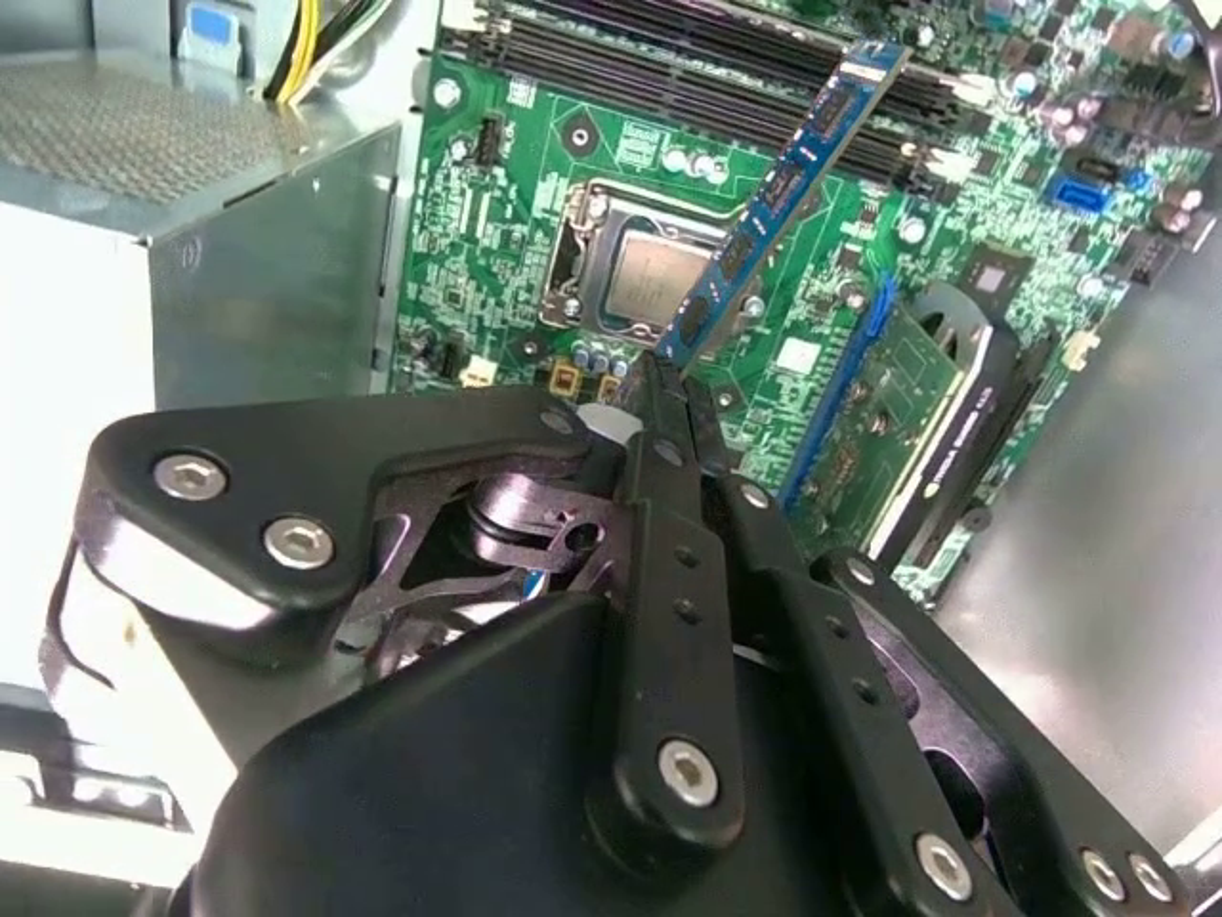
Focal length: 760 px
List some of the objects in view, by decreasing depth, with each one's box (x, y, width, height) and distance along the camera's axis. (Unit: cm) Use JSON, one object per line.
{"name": "green expansion card", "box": [395, 0, 817, 600], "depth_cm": 24.4}
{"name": "metal power supply", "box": [0, 52, 399, 613], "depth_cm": 12.5}

